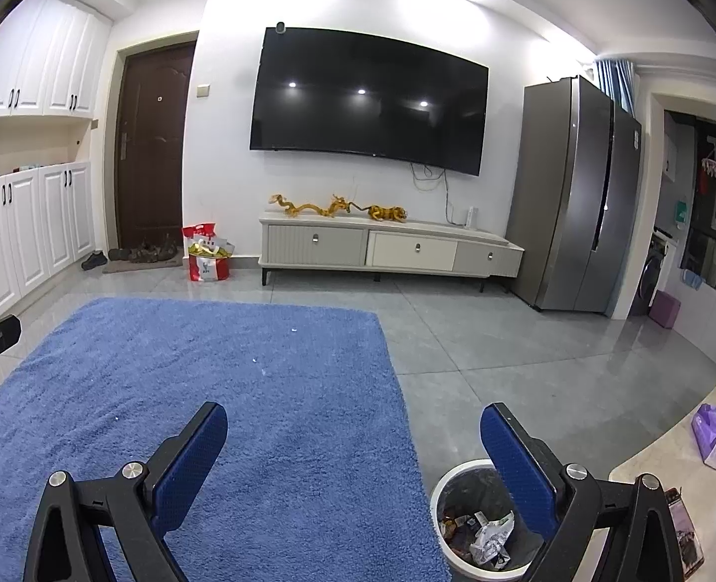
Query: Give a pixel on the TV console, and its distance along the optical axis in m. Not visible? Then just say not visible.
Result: (x=387, y=252), 1.9 metres
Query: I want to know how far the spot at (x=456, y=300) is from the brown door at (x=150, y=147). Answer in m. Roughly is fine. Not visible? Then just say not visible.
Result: A string stretched from the spot at (x=456, y=300) to the brown door at (x=150, y=147) would measure 2.8 metres.
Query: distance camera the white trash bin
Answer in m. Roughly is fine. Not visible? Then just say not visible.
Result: The white trash bin sits 0.5 metres from the camera.
